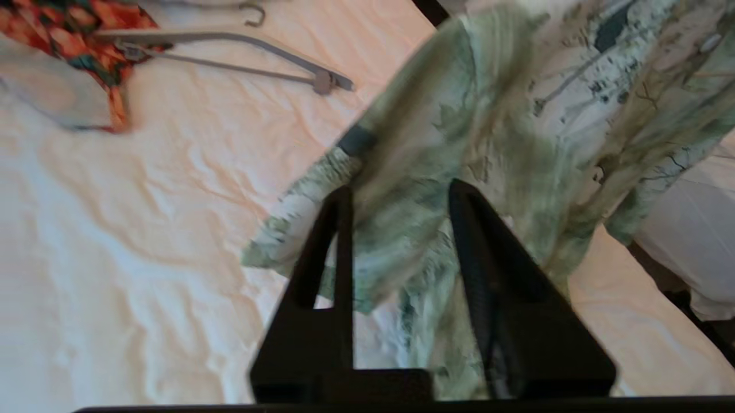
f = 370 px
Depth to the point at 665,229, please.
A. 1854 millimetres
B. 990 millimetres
B
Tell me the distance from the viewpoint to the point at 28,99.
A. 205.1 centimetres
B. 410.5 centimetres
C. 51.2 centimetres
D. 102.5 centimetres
C
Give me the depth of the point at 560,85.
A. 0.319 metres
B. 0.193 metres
B
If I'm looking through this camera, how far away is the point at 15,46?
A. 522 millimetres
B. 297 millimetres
A
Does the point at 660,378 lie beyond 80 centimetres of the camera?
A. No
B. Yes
A
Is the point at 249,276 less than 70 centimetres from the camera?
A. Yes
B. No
A
